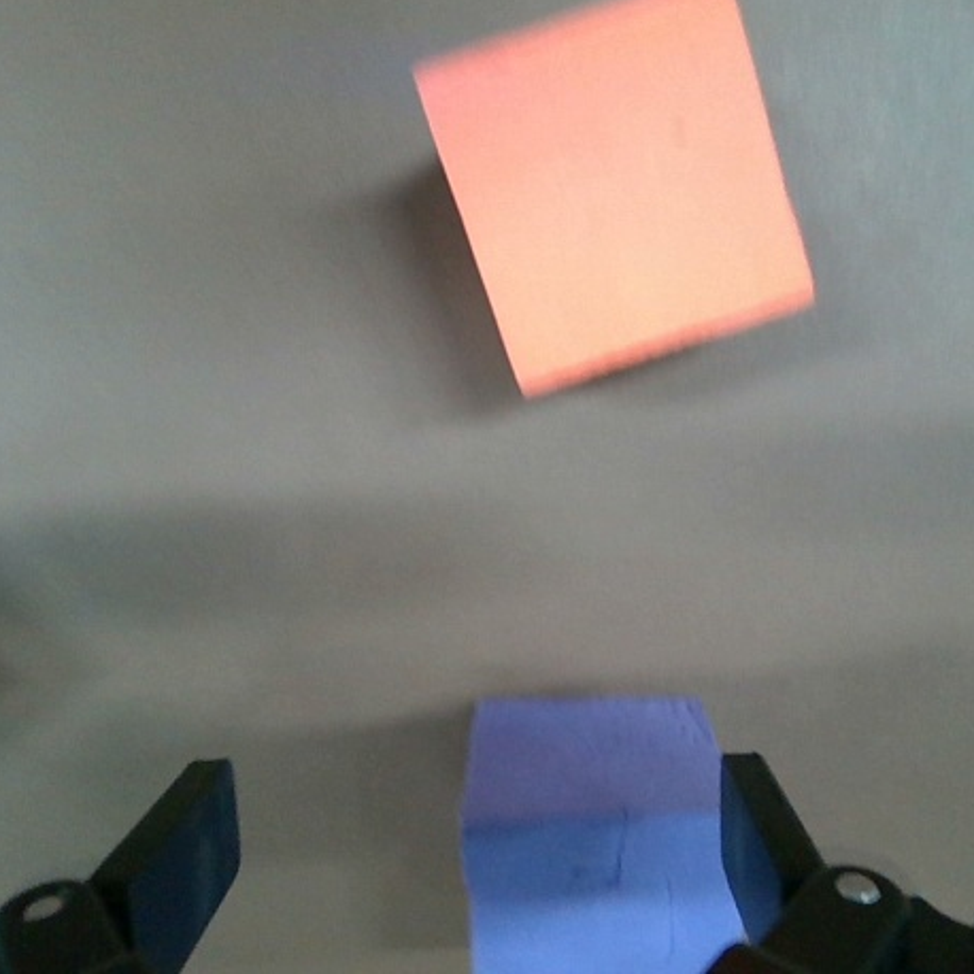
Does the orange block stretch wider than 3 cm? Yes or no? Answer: yes
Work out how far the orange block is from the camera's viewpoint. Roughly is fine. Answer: Somewhere near 15 cm.
